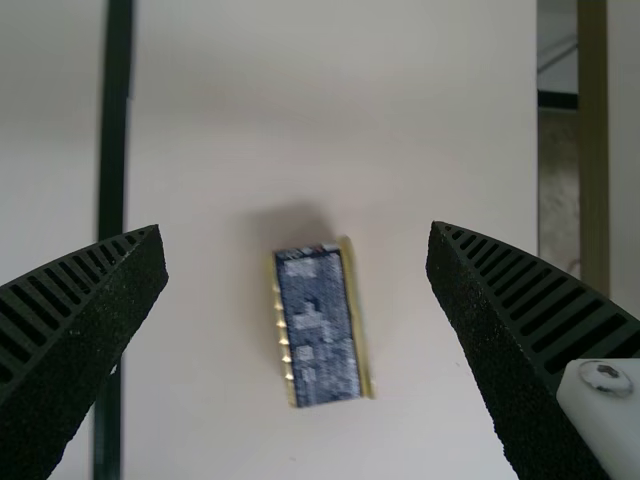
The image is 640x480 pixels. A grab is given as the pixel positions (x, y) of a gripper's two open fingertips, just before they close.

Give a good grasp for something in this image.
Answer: [[258, 324], [367, 306]]

